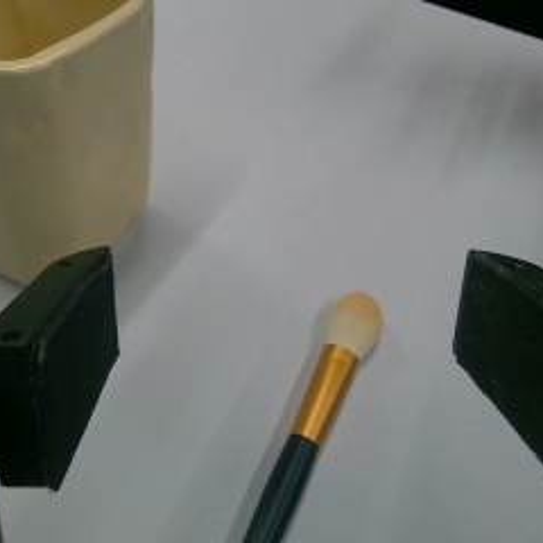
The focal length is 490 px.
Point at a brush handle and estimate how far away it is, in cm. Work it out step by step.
Position in the image: (286, 485)
Endpoints: (265, 485), (299, 499)
Span in pixels = sqrt((299 - 265)**2 + (499 - 485)**2) = 37 px
Physical span ~ 1.3 cm
Depth = focal length * physical span / span in pixels = 490 * 1.3 / 37 = 17.2 cm
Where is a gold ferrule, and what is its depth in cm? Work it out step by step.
Position in the image: (335, 367)
Endpoints: (308, 387), (341, 400)
Span in pixels = sqrt((341 - 308)**2 + (400 - 387)**2) = 35 px
Physical span ~ 1.5 cm
Depth = focal length * physical span / span in pixels = 490 * 1.5 / 35 = 21.0 cm
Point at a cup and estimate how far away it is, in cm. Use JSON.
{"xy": [5, 82], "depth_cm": 13.6}
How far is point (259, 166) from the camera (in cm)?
29.9
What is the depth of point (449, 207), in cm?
30.1
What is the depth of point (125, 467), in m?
0.179
